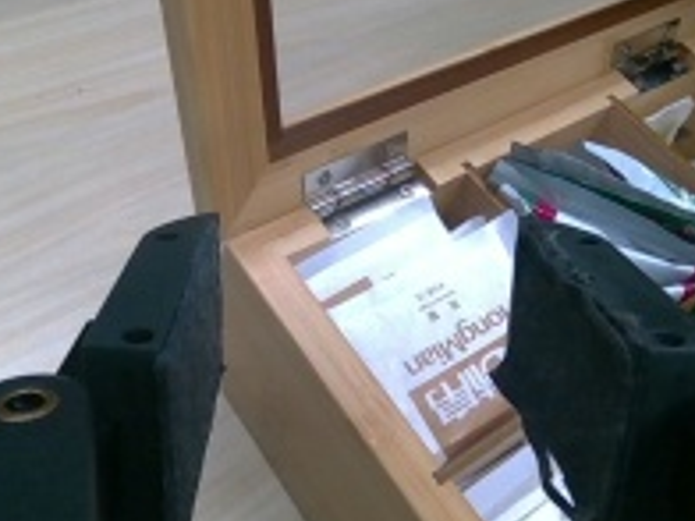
nearest pick (the spot at x=480, y=303, the spot at x=207, y=1): The spot at x=207, y=1
estimated depth of the spot at x=551, y=200: 23 cm
the spot at x=345, y=62 depth estimate: 22 cm
closest between the spot at x=111, y=37 and the spot at x=370, y=391: The spot at x=370, y=391
